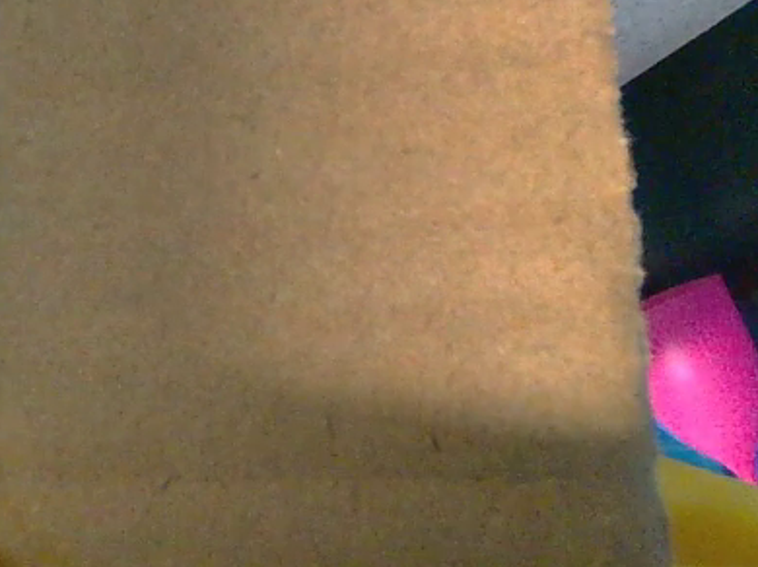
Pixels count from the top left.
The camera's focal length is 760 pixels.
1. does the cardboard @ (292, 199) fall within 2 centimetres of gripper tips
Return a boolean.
False
